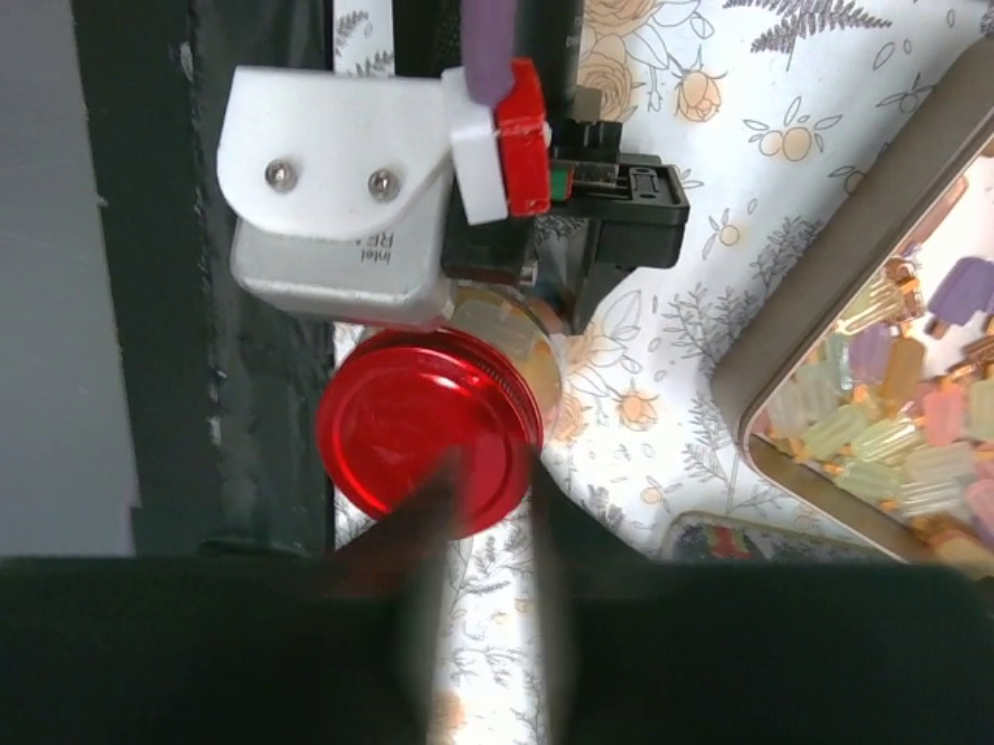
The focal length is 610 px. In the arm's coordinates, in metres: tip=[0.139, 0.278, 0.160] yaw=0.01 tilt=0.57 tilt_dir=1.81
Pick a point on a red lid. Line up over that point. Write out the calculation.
Red lid: pixel (412, 396)
Spot straight below the gripper: (499, 435)
Error right in the image ~ -0.023 m
Error up in the image ~ 0.010 m
Image right, in the arm's axes = (cos(yaw), sin(yaw)) = (cos(0.01), sin(0.01)) = (1.000, 0.010)
Image up, in the arm's axes = (-sin(yaw), cos(yaw)) = (-0.010, 1.000)
Move = error right * image right + error up * image up = -0.023 * (1.000, 0.010) + 0.010 * (-0.010, 1.000) = (-0.023, 0.010) m
Target = tip + move = (0.139, 0.278) + (-0.023, 0.010) = (0.116, 0.288) m
Length of the move = sqrt((-0.023)**2 + 0.010**2) = 0.025 m
Lined up before the move (within 0.02 m)? 0.025 >= 0.02, so no
